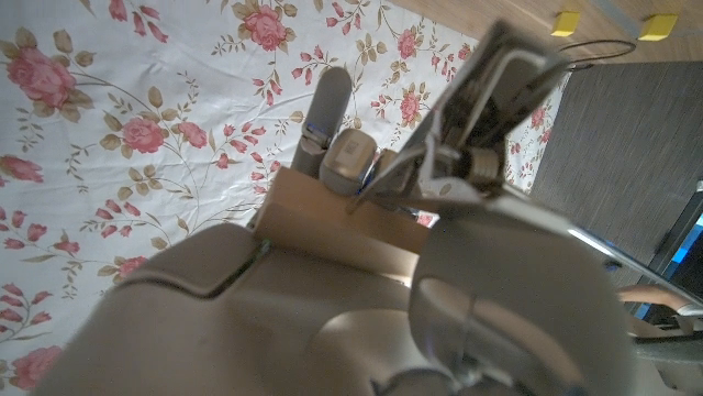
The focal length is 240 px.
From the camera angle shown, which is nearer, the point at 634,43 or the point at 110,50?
the point at 110,50

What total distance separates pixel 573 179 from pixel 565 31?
6.101 ft

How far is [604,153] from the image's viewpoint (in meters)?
1.67

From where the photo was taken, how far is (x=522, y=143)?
0.88m

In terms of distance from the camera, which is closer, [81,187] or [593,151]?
[81,187]

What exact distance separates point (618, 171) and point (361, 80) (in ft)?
7.04

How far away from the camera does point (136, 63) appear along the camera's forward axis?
343 mm

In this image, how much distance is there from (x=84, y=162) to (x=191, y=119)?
0.502 ft

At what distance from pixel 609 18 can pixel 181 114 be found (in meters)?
0.71

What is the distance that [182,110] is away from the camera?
384mm

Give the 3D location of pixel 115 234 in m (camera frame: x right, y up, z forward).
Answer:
(-0.399, -0.044, 0.406)

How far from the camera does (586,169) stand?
1.75 m

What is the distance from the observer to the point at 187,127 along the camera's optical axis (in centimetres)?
39.5

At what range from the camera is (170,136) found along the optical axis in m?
0.39

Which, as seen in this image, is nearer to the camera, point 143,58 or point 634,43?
point 143,58

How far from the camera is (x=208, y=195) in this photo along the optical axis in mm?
449

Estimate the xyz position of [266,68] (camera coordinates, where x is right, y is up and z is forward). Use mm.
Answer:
(-153, 217, 418)

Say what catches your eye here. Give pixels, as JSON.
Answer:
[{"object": "wooden hanger", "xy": [342, 224]}, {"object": "metal clip", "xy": [483, 122]}]
